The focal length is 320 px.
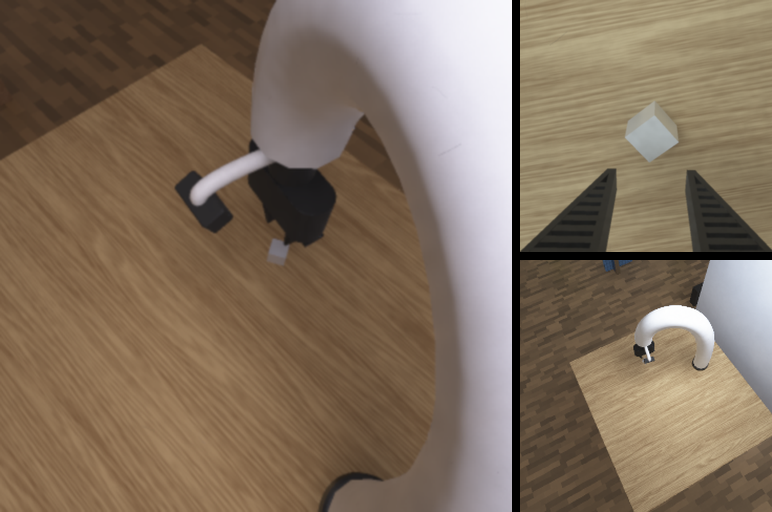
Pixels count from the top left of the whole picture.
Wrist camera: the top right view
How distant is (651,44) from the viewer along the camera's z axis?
0.191m

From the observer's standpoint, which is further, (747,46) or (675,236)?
(675,236)

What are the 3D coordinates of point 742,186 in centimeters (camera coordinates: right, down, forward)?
(7.2, 4.5, 23.4)

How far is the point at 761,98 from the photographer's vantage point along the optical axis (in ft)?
0.667

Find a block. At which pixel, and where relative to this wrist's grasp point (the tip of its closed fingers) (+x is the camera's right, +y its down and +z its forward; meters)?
(652, 132), offset (0.001, -0.021, 0.045)

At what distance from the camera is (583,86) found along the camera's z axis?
204 millimetres

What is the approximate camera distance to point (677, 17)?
0.601 feet

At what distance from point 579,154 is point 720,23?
12.8 cm

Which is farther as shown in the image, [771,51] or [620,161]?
[620,161]

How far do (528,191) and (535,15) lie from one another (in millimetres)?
128

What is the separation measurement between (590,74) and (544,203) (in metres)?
0.111

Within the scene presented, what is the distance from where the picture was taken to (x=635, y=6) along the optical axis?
0.181m

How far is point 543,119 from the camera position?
0.706ft

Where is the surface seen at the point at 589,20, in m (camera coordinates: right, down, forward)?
(-0.032, -0.061, 0.186)

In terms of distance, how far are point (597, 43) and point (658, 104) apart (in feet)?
0.178

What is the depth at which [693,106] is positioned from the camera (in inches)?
8.16

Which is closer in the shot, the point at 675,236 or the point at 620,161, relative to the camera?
the point at 620,161

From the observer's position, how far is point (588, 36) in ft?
0.623
